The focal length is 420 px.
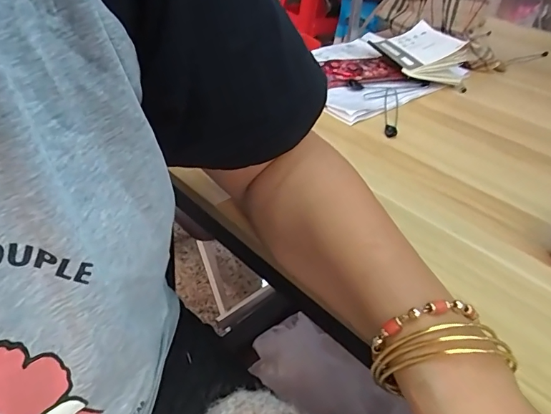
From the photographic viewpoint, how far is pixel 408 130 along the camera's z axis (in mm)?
513

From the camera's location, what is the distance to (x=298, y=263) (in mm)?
286

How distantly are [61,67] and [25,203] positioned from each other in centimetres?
5.3

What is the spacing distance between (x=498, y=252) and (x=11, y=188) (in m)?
0.354

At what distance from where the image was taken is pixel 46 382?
179 millimetres

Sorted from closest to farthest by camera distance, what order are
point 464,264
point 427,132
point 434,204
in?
1. point 464,264
2. point 434,204
3. point 427,132

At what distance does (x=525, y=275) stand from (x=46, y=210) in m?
0.343

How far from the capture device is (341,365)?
892 mm

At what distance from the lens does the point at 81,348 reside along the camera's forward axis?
0.183 metres

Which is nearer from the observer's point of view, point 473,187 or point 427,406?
point 427,406

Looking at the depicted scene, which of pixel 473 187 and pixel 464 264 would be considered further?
pixel 473 187

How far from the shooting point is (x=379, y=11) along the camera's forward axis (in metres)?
0.755

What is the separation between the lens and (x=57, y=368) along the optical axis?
0.595 feet

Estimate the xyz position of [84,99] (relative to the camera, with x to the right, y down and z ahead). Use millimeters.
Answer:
(-77, -44, 163)

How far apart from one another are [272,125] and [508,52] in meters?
0.789

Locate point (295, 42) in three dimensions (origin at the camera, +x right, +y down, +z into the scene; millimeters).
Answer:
(12, -102, 253)

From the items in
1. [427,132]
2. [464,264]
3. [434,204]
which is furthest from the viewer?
[427,132]

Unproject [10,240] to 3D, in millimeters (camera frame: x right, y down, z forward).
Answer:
(-99, 12, 152)

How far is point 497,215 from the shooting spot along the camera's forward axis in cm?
40.0

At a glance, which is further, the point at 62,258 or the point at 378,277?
the point at 378,277

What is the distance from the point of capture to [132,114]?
0.584 feet

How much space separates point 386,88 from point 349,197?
38.0 centimetres

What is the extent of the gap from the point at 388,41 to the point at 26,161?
653mm
